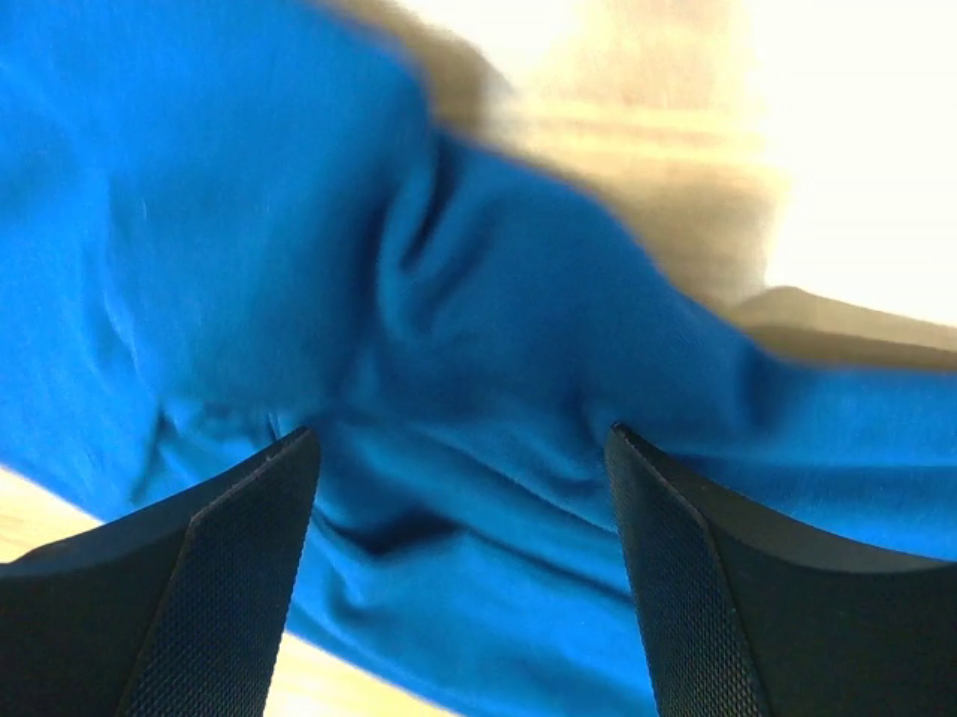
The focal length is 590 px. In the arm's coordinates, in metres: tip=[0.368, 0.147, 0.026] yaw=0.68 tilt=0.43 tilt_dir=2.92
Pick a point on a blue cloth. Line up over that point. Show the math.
Blue cloth: at (254, 250)
Where the gripper would land: (460, 436)
Gap right in the image ≈ -0.045 m
Gap up in the image ≈ 0.048 m
Image right, in the arm's axes = (cos(yaw), sin(yaw)) = (cos(0.68), sin(0.68)) = (0.778, 0.629)
Image up, in the arm's axes = (-sin(yaw), cos(yaw)) = (-0.629, 0.778)
Move = gap right · image right + gap up · image up = -0.045 · (0.778, 0.629) + 0.048 · (-0.629, 0.778) = (-0.065, 0.009) m
Target = tip + move = (0.368, 0.147) + (-0.065, 0.009) = (0.303, 0.156) m
Length of the move = √((-0.065)² + 0.009²) = 0.066 m
Lined up to begin with (within 0.02 m)? 0.066 ≥ 0.02, so no
